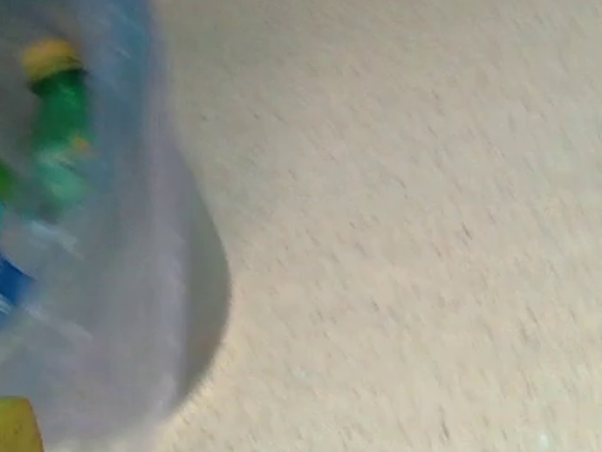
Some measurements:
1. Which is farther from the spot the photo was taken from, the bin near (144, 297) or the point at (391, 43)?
the point at (391, 43)
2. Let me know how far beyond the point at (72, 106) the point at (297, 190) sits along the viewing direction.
about 15.7cm
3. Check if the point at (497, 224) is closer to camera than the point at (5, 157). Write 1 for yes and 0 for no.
0
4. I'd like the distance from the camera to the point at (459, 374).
about 45.5cm
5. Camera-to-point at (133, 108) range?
about 22.8cm
